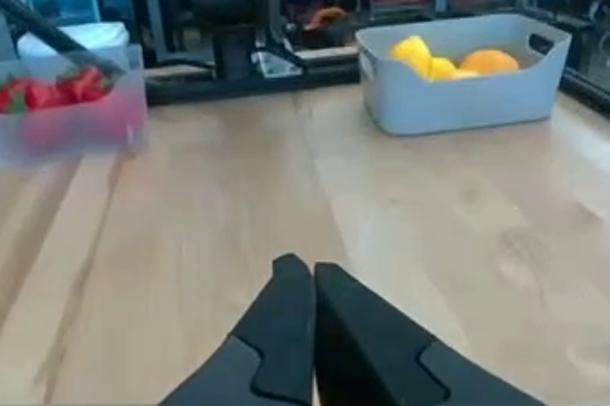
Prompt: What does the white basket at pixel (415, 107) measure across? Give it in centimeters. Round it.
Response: roughly 20 centimeters

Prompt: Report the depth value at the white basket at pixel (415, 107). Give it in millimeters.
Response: That's 576 millimeters.

